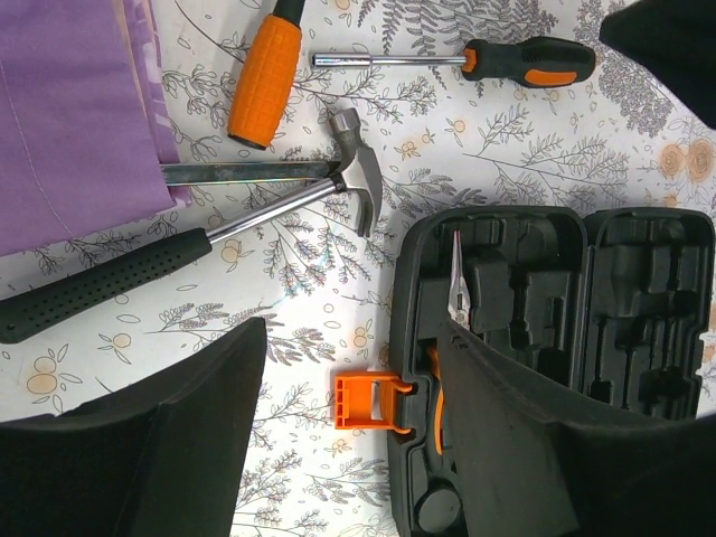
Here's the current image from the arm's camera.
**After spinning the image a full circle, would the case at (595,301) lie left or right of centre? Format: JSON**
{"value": "right"}

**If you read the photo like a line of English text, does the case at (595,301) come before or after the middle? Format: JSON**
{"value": "after"}

